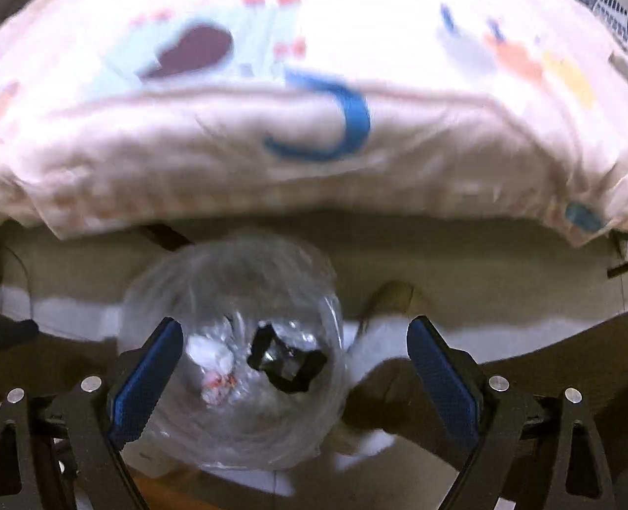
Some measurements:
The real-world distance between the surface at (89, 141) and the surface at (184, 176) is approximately 5.3 centimeters.
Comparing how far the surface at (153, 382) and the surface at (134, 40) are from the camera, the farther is the surface at (134, 40).
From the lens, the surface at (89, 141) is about 10.6 centimeters away.
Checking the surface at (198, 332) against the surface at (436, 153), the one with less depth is the surface at (436, 153).
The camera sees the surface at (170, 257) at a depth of 30.9 centimeters.
